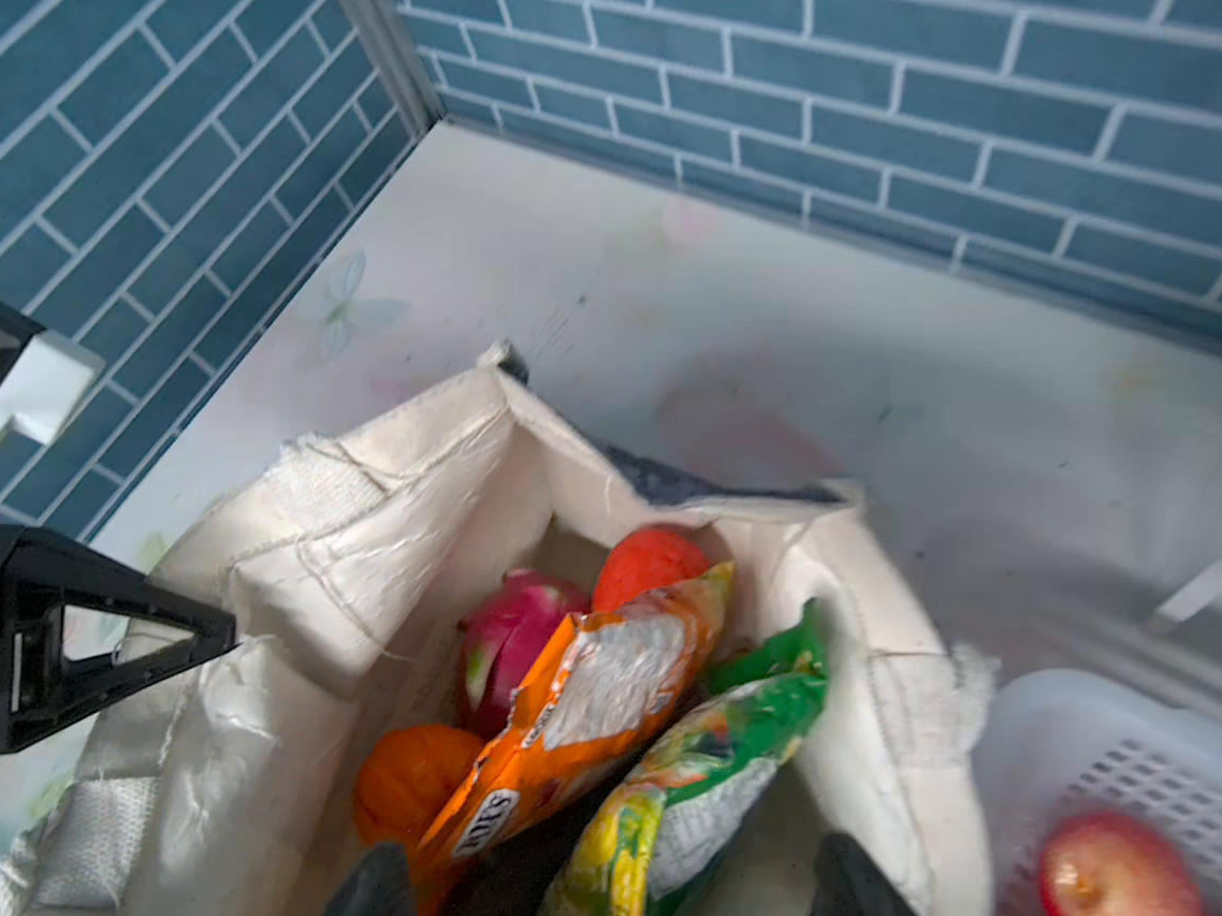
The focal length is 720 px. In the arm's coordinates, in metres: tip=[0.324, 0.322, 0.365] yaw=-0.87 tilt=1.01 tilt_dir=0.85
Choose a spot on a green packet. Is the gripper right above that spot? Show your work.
Green packet: pixel (674, 791)
Where the gripper would land: (742, 903)
Error right in the picture: about -0.010 m
Error up in the picture: about 0.029 m
Picture right, in the arm's axes = (cos(yaw), sin(yaw)) = (cos(-0.87), sin(-0.87)) = (0.645, -0.764)
Picture up, in the arm's axes = (-sin(yaw), cos(yaw)) = (0.764, 0.645)
Move = error right * picture right + error up * picture up = -0.010 * (0.645, -0.764) + 0.029 * (0.764, 0.645) = (0.016, 0.026) m
New position = tip + move = (0.324, 0.322) + (0.016, 0.026) = (0.340, 0.348) m
Distance to move = sqrt(0.016^2 + 0.026^2) = 0.031 m
Lined up (within 0.02 m)? 0.031 >= 0.02, so no
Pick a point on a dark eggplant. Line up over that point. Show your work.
Dark eggplant: pixel (497, 910)
Where the gripper would land: (742, 903)
Error right in the picture: about -0.100 m
Error up in the picture: about -0.003 m
Picture right, in the arm's axes = (cos(yaw), sin(yaw)) = (cos(-0.87), sin(-0.87)) = (0.645, -0.764)
Picture up, in the arm's axes = (-sin(yaw), cos(yaw)) = (0.764, 0.645)
Move = error right * picture right + error up * picture up = -0.100 * (0.645, -0.764) + (-0.003) * (0.764, 0.645) = (-0.067, 0.074) m
New position = tip + move = (0.324, 0.322) + (-0.067, 0.074) = (0.257, 0.396) m
Distance to move = sqrt((-0.067)^2 + 0.074^2) = 0.100 m
Lined up already (within 0.02 m)? 0.100 >= 0.02, so no
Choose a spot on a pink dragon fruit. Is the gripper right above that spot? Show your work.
Pink dragon fruit: pixel (508, 636)
Where the gripper would land: (742, 903)
Error right in the picture: about -0.106 m
Error up in the picture: about 0.116 m
Picture right, in the arm's axes = (cos(yaw), sin(yaw)) = (cos(-0.87), sin(-0.87)) = (0.645, -0.764)
Picture up, in the arm's axes = (-sin(yaw), cos(yaw)) = (0.764, 0.645)
Move = error right * picture right + error up * picture up = -0.106 * (0.645, -0.764) + 0.116 * (0.764, 0.645) = (0.020, 0.156) m
New position = tip + move = (0.324, 0.322) + (0.020, 0.156) = (0.344, 0.478) m
Distance to move = sqrt(0.020^2 + 0.156^2) = 0.157 m
Lined up (within 0.02 m)? 0.157 >= 0.02, so no
